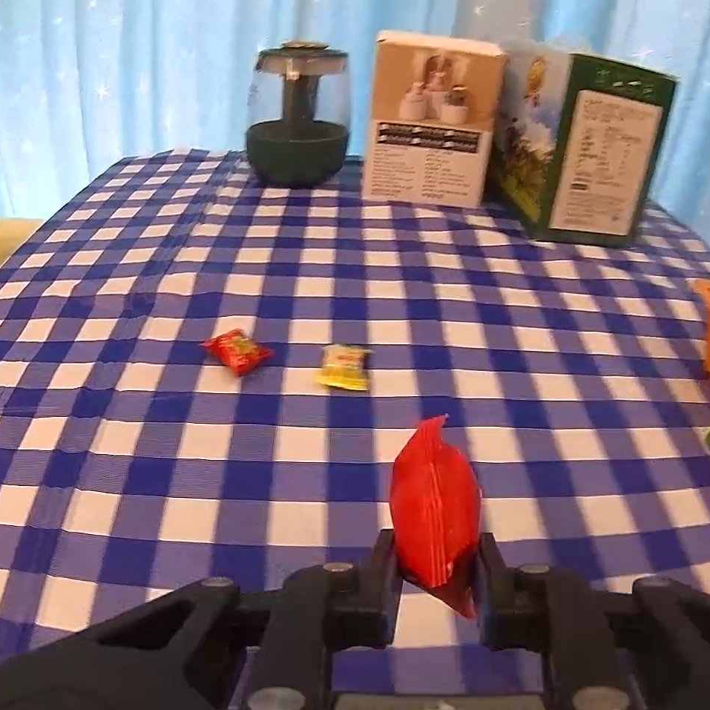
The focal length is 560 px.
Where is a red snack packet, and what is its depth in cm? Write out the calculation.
Pixel: (434, 507)
Edge pixels: (390, 517), (481, 517)
Size in pixels = 481 − 390 = 91 px
Real size ≈ 2.2 cm
Depth = focal length × real size / size in pixels = 560 × 2.2 / 91 = 13.5 cm
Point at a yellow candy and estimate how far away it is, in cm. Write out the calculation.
Pixel: (345, 368)
Edge pixels: (320, 365), (365, 369)
Size in pixels = √((365 − 320)² + (369 − 365)²) = 45 px
Real size ≈ 2.9 cm
Depth = focal length × real size / size in pixels = 560 × 2.9 / 45 = 36.1 cm
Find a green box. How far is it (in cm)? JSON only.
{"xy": [584, 147], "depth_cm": 49.2}
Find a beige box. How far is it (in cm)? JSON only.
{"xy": [436, 128], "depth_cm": 53.9}
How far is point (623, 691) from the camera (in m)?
0.06
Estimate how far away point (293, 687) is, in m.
0.06
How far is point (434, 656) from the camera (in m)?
0.23
